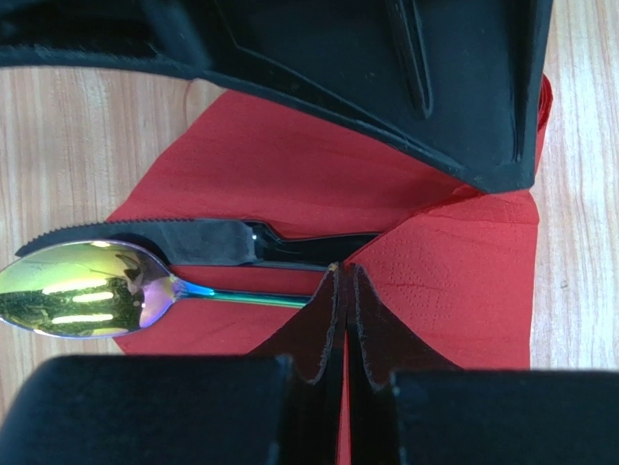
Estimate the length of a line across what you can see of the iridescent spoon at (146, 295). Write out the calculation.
Real size: about 3.1 cm
Endpoints: (144, 249), (148, 326)
Size in pixels = sqrt((148 - 144)^2 + (326 - 249)^2) = 77 px
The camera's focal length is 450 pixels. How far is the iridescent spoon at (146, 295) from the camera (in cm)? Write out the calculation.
Depth = focal length * real size / size in pixels = 450 * 3.1 / 77 = 18.1 cm
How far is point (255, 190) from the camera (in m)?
0.18
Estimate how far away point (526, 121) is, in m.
0.09
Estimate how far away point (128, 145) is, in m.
0.19
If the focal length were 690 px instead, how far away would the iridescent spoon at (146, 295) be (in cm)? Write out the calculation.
Depth = focal length * real size / size in pixels = 690 * 3.1 / 77 = 27.8 cm
